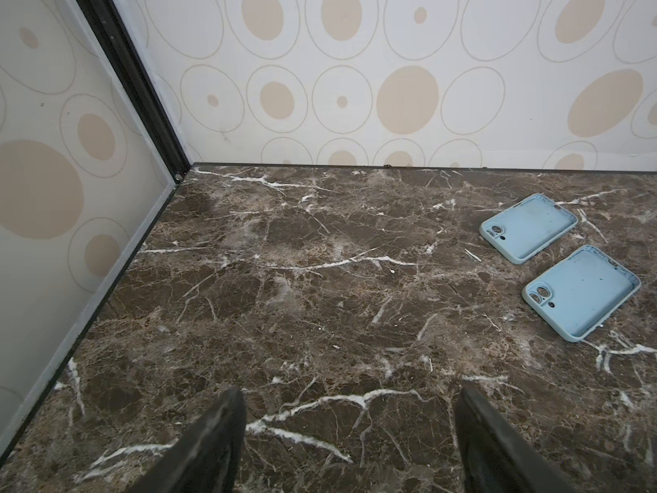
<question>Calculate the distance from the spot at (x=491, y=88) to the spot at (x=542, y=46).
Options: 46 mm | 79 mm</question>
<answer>79 mm</answer>
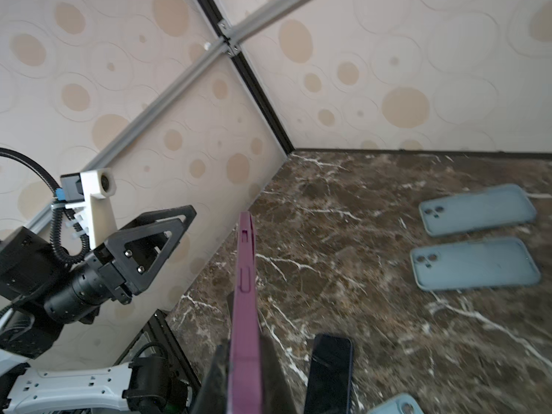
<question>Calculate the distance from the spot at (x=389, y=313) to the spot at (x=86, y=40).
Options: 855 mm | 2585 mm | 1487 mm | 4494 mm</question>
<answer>855 mm</answer>
